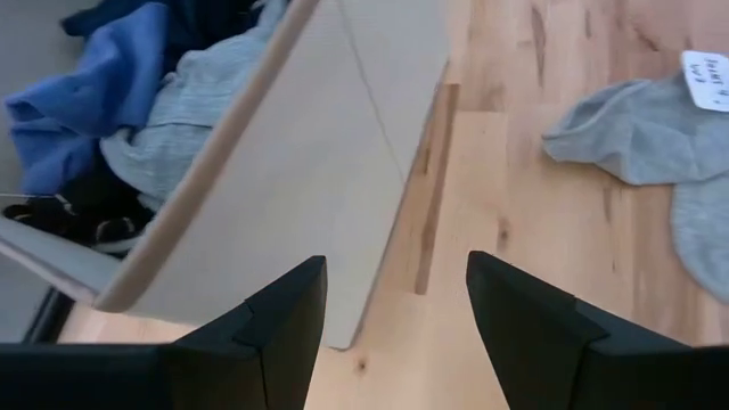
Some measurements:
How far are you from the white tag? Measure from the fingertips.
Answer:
Around 30.7 centimetres
